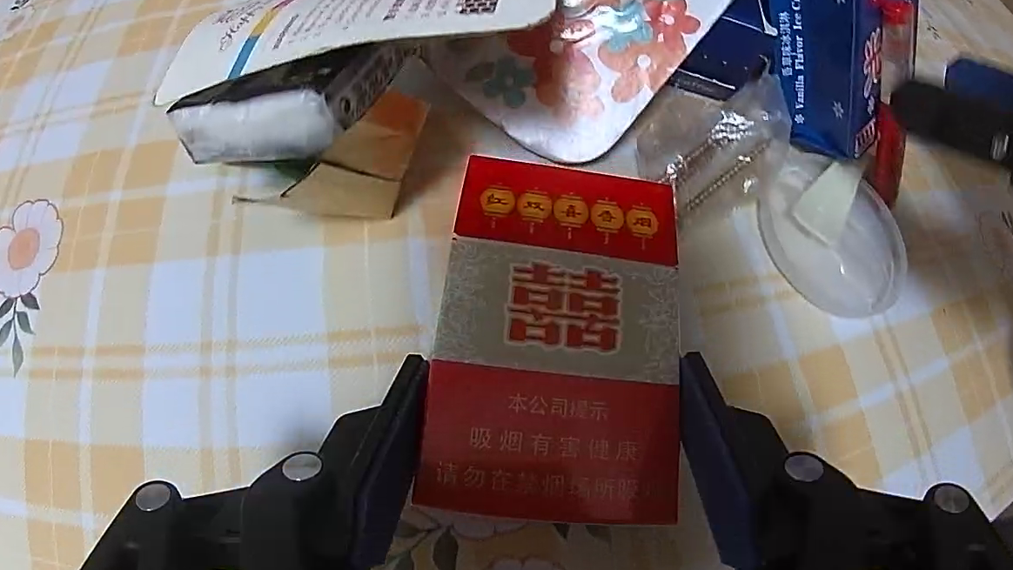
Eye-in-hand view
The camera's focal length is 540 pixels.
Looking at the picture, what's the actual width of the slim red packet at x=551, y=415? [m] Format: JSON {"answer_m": 0.054}
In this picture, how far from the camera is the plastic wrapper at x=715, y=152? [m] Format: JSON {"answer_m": 0.156}
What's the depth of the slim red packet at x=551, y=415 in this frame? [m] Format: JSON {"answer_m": 0.105}
